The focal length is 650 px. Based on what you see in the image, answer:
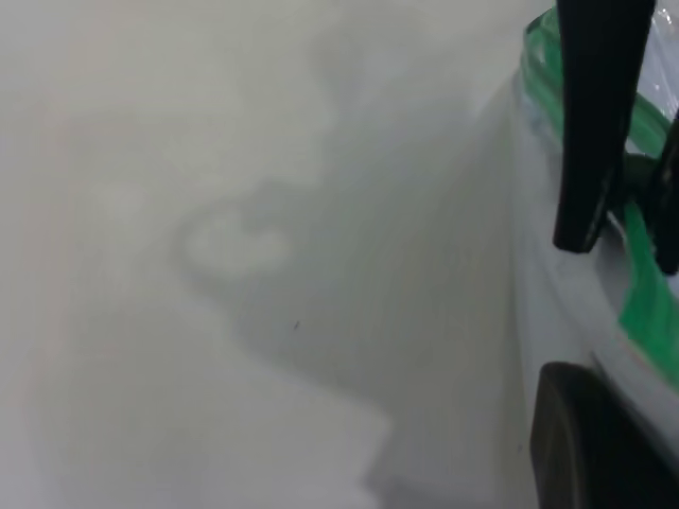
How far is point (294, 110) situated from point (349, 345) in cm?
12.5

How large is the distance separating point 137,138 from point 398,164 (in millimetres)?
127

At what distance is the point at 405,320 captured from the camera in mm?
284

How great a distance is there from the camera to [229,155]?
31.4 cm

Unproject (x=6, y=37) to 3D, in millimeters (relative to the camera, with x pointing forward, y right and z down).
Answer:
(334, -173, -115)

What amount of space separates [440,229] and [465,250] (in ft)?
0.050

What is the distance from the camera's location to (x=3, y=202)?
0.297 metres

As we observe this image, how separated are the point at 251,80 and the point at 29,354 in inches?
6.58

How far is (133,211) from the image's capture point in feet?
0.982

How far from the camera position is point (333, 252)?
296 millimetres

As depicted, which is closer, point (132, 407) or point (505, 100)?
point (132, 407)

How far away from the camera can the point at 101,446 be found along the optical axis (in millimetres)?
256

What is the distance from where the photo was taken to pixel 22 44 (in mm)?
333

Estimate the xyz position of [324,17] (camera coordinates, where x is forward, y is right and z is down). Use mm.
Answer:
(351, -12, -132)

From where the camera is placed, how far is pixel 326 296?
287 mm

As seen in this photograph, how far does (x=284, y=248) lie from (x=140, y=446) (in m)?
0.102

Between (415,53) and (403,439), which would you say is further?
(415,53)

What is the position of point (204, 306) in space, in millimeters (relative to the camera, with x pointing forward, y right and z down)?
(282, -62, 19)

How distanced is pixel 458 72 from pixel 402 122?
0.147 ft

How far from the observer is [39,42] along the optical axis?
1.096 feet

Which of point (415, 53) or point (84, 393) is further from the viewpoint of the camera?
point (415, 53)
